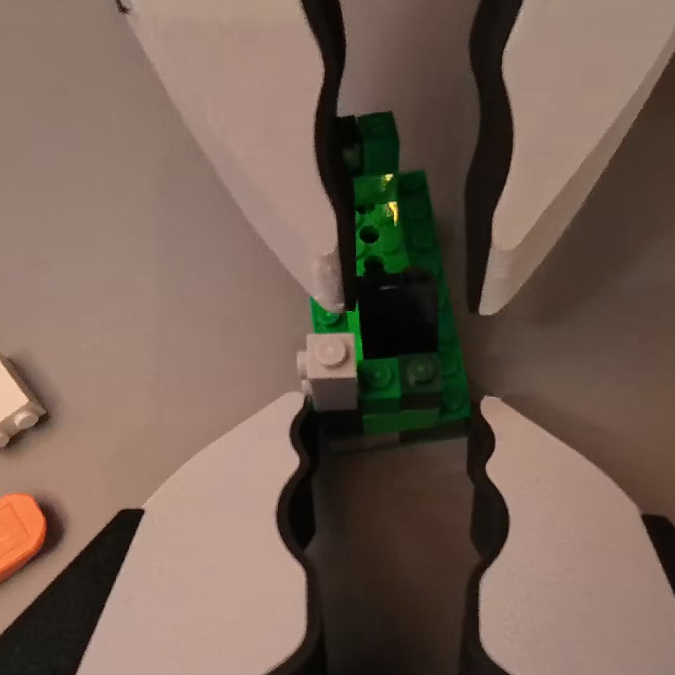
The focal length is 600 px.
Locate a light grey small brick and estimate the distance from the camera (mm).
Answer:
(332, 370), 99 mm

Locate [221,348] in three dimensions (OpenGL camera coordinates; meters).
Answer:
(-0.029, -0.006, -0.158)

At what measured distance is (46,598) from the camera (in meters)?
0.077

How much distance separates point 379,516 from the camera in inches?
5.30

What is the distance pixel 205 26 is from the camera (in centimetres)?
8.7

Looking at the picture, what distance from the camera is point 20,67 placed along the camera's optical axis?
0.205 metres

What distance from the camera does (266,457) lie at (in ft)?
0.345

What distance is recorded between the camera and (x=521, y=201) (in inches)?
3.65

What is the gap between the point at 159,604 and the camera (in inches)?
2.93

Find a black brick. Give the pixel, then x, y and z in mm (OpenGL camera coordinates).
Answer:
[396, 320], at (12, 1, -120)

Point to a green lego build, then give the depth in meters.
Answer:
[416,382], 0.112 meters

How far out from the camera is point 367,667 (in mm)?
120
